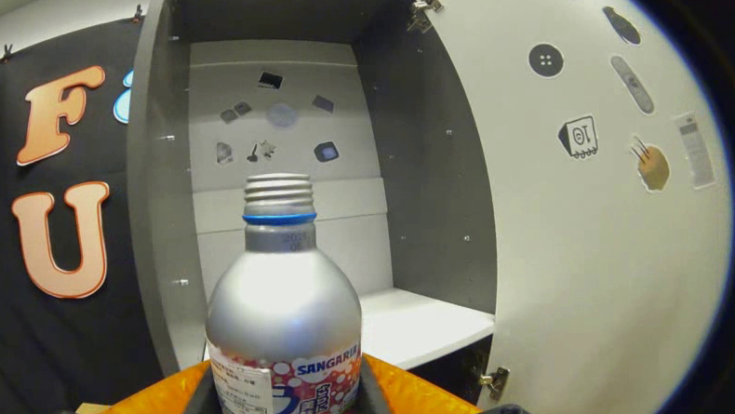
Is a grey open-fronted cabinet visible? Return a boolean.
Answer: True
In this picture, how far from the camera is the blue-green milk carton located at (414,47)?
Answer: Not in this picture.
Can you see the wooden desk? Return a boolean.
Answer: False
